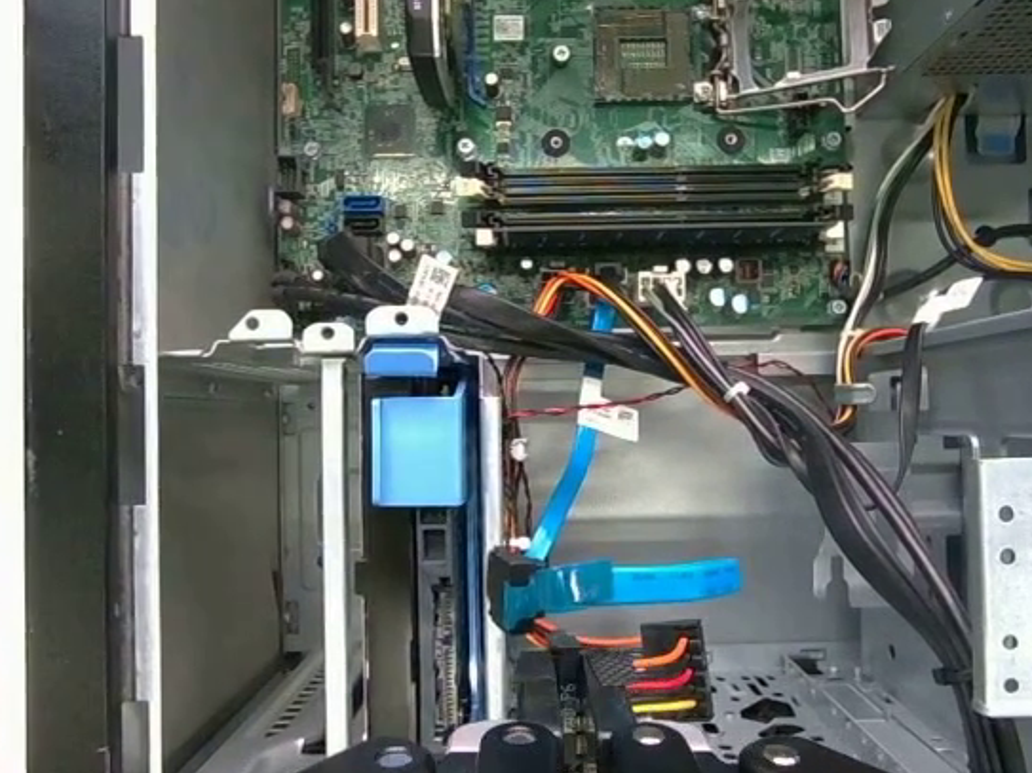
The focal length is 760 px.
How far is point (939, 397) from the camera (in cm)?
25.5
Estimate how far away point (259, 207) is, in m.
0.304
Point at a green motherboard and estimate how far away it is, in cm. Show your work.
Position in the image: (578, 46)
Edge pixels: (280, 130), (846, 130)
Size in the image = 846 - 280 = 566 px
Physical size ~ 24.6 cm
Distance = focal length * physical size / size in the image = 760 * 24.6 / 566 = 33.0 cm
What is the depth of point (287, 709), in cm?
24.9
